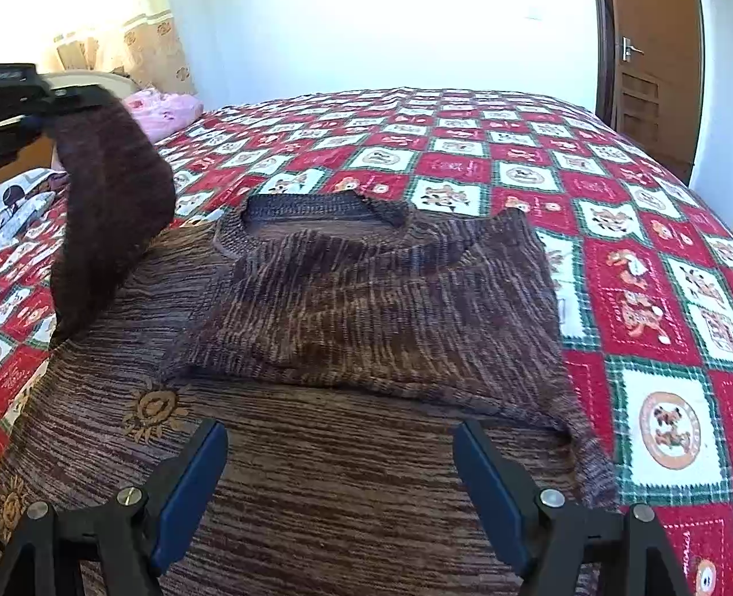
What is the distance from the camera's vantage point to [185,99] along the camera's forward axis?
120.9 centimetres

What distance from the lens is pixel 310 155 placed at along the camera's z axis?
0.502 meters

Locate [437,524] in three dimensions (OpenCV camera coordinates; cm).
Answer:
(3.2, 9.5, 12.6)

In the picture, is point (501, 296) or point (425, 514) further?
point (501, 296)

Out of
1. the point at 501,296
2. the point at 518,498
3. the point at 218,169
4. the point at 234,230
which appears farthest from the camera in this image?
the point at 218,169

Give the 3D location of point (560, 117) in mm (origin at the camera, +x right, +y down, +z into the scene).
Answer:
(446, -416, 639)

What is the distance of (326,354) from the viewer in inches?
7.73

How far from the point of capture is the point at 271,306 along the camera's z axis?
220mm

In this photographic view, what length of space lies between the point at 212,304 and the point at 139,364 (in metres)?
0.070

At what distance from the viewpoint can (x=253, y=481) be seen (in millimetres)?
146

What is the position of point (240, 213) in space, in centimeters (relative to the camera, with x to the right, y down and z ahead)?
(-12.7, -8.8, 33.7)

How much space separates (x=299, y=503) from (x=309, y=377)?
69mm

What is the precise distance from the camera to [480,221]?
275mm

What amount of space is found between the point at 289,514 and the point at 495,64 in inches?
90.92

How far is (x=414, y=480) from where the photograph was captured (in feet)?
0.470

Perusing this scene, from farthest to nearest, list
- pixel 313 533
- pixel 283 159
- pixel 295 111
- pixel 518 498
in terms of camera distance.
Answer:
pixel 295 111 > pixel 283 159 > pixel 313 533 > pixel 518 498

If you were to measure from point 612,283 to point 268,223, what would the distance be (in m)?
0.322

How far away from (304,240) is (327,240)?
1.7 cm

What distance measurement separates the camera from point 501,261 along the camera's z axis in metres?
0.237

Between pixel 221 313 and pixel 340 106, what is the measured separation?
902mm

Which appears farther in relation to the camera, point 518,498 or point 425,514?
point 425,514

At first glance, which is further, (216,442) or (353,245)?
(353,245)

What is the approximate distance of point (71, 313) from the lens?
0.231 m
